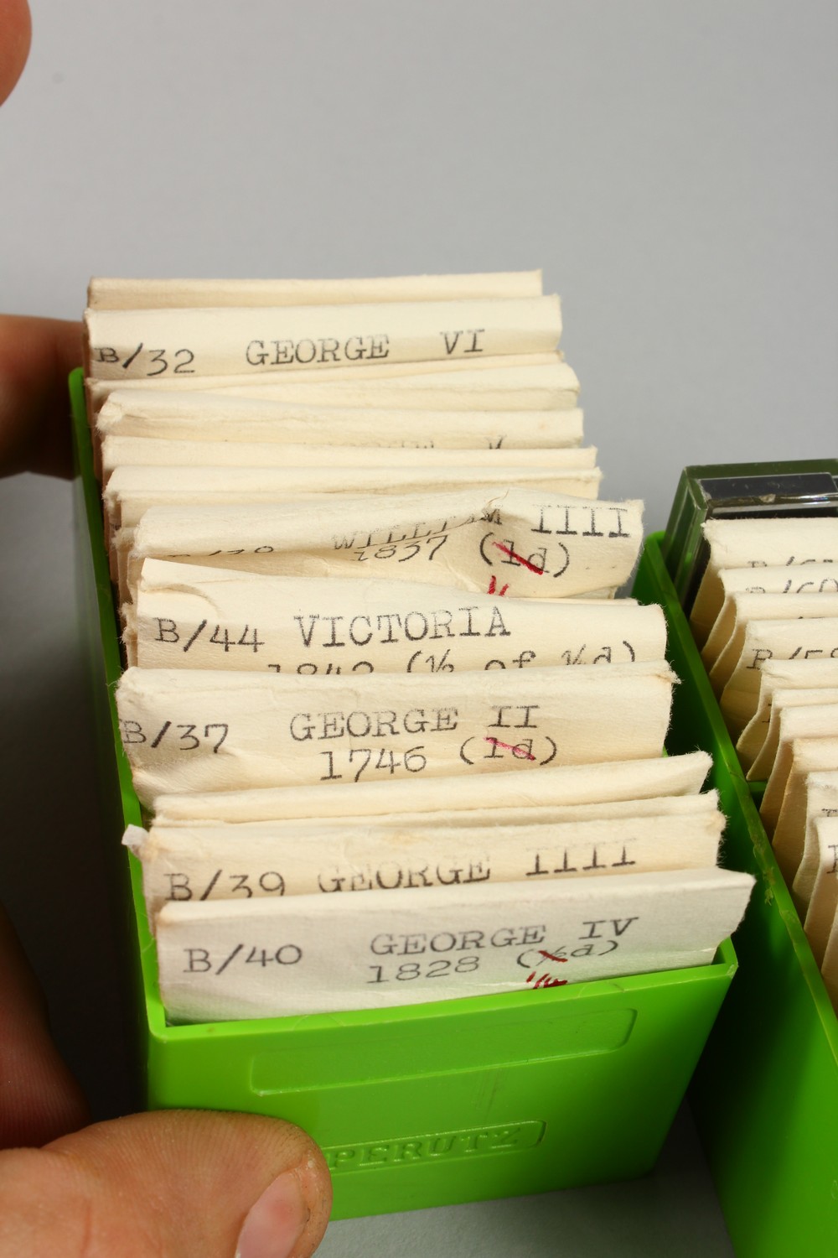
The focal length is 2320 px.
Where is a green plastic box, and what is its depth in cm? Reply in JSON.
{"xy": [417, 1059], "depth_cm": 21.2}
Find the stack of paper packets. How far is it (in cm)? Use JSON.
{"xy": [382, 649], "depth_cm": 21.3}
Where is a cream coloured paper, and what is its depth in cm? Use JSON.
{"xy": [438, 940], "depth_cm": 20.1}
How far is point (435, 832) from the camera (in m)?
0.20
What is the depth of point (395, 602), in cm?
21.4
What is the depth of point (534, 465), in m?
0.23
